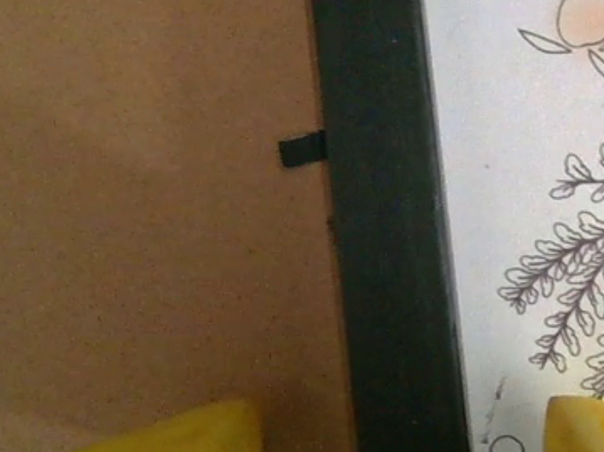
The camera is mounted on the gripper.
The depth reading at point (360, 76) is 95 millimetres.
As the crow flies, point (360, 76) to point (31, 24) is 54 millimetres.
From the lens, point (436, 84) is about 101 millimetres away.
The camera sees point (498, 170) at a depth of 99 millimetres.
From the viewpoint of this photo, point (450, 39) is 100 millimetres away.
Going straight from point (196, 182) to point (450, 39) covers 45 millimetres.
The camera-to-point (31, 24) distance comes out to 108 millimetres.
